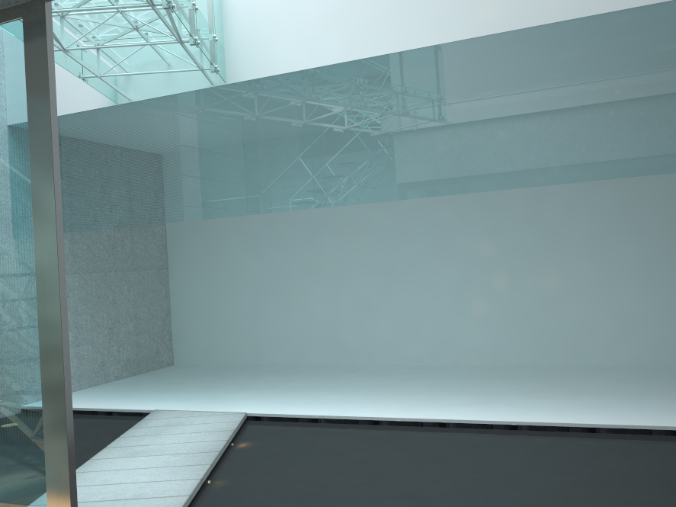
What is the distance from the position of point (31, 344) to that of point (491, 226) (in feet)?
17.8

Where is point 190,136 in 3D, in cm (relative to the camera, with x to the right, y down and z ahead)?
(-123, -98, 561)

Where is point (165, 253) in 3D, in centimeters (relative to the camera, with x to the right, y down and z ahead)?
(-216, 0, 848)

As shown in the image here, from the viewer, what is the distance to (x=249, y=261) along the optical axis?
8.04 meters

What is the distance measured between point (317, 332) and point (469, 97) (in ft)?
12.4

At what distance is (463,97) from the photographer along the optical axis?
4697mm

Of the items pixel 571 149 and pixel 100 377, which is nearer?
pixel 571 149

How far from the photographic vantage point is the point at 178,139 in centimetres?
565

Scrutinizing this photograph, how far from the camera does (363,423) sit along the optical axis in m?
5.02

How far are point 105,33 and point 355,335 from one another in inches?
160

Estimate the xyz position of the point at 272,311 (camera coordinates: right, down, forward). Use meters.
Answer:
(-0.77, 0.68, 7.93)

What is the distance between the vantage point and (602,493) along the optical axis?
331 cm

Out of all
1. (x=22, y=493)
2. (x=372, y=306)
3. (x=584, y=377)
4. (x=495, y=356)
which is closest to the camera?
(x=22, y=493)

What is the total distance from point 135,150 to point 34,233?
12.7 ft

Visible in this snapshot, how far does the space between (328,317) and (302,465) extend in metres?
3.58

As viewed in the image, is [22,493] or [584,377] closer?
[22,493]

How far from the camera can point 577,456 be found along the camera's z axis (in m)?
3.92

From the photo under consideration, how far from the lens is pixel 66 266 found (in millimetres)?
6988

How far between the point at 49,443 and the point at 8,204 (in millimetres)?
771

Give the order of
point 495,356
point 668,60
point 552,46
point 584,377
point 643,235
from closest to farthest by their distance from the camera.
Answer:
1. point 668,60
2. point 552,46
3. point 584,377
4. point 643,235
5. point 495,356

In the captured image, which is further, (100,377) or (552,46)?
(100,377)

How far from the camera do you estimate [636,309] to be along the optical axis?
6.38 metres

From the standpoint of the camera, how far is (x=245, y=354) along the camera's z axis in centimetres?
809
